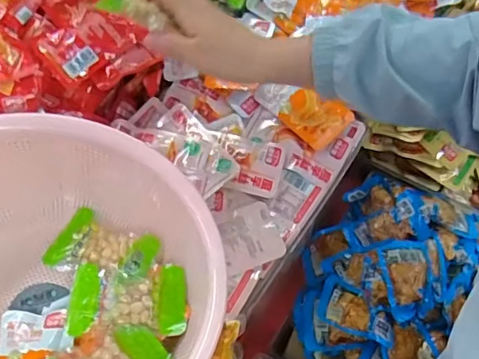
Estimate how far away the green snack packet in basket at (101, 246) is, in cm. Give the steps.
Endpoints: (49, 245), (161, 255)
Real size ≈ 11.8 cm
Size in the image = √((161 − 49)² + (255 − 245)²) = 112 px
Focal length ≈ 510 px
Depth = focal length × real size ÷ size in the image = 510 × 11.8 ÷ 112 = 53.7 cm
